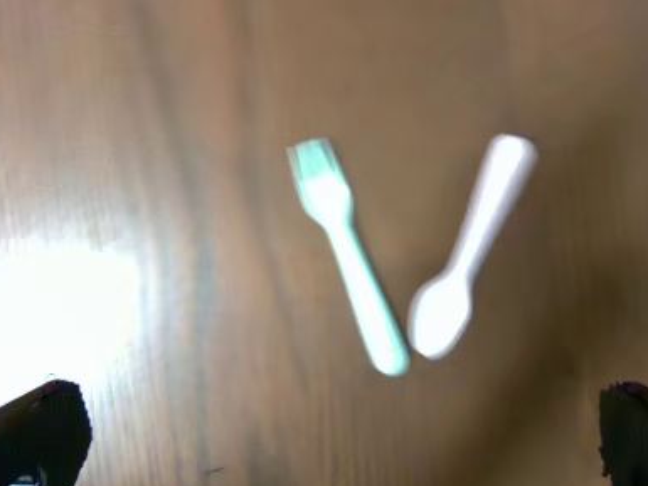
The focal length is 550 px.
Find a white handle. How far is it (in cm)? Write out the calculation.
Pixel: (509, 157)
Opposite edges: (459, 274), (518, 138)
Span in pixels = √((518 - 459)² + (274 - 138)²) = 148 px
Real span ≈ 10.4 cm
Depth = focal length × real span / span in pixels = 550 × 10.4 / 148 = 38.6 cm
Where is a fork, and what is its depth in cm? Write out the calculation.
Pixel: (325, 195)
Opposite edges: (306, 141), (389, 374)
Span in pixels = √((389 - 306)² + (374 - 141)²) = 247 px
Real span ≈ 16.3 cm
Depth = focal length × real span / span in pixels = 550 × 16.3 / 247 = 36.3 cm
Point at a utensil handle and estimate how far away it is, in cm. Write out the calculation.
Pixel: (377, 328)
Opposite edges: (338, 229), (396, 374)
Span in pixels = √((396 - 338)² + (374 - 229)²) = 156 px
Real span ≈ 10.3 cm
Depth = focal length × real span / span in pixels = 550 × 10.3 / 156 = 36.3 cm
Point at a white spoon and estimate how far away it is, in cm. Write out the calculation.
Pixel: (441, 300)
Opposite edges: (420, 351), (524, 140)
Span in pixels = √((524 - 420)² + (351 - 140)²) = 235 px
Real span ≈ 16.3 cm
Depth = focal length × real span / span in pixels = 550 × 16.3 / 235 = 38.1 cm
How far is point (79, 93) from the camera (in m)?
0.35
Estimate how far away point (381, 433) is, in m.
0.36
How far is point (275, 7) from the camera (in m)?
0.37
